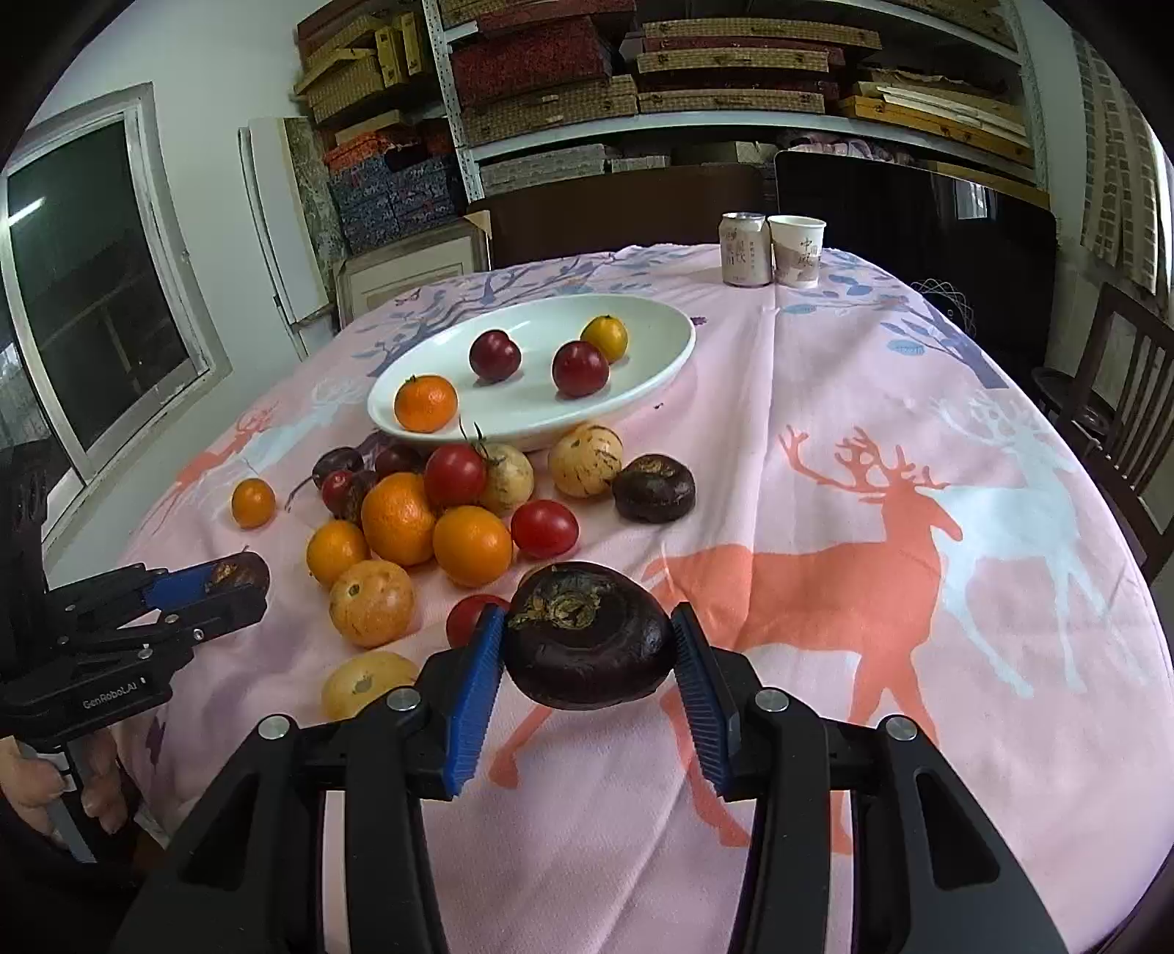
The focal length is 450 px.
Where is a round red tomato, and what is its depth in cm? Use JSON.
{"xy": [544, 528], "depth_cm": 20.1}
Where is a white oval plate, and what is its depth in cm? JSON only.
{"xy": [527, 395], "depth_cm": 32.7}
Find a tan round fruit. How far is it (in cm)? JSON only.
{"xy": [373, 597], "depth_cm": 17.7}
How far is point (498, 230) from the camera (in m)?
1.207
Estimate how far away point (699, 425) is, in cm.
27.5
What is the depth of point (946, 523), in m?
0.174
